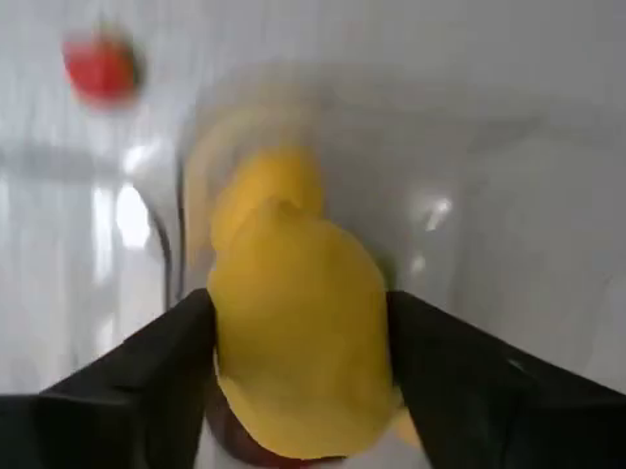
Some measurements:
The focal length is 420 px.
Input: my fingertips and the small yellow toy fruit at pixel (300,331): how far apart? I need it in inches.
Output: My estimate: 0.7 inches.
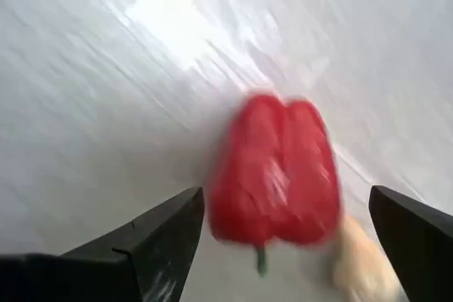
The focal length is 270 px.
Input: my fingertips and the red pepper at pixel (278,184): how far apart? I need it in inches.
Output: My estimate: 0.5 inches.
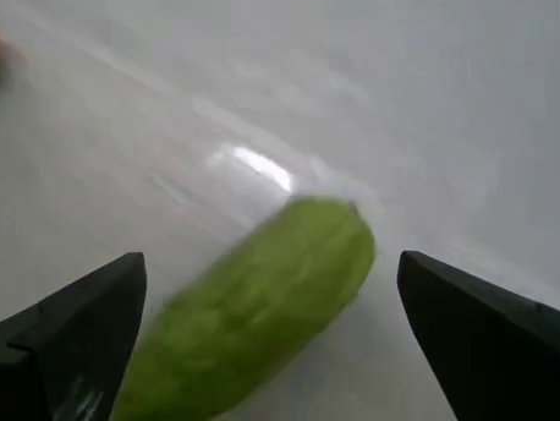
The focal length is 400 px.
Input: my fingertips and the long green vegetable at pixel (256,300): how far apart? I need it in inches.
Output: My estimate: 1.2 inches.
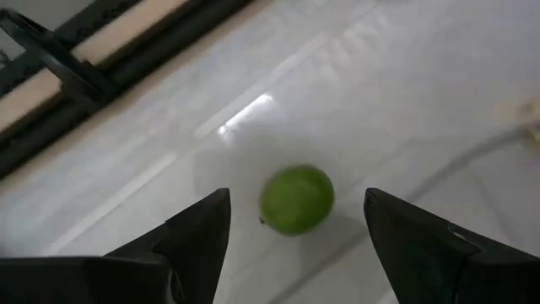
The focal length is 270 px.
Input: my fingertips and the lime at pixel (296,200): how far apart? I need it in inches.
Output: My estimate: 2.8 inches.
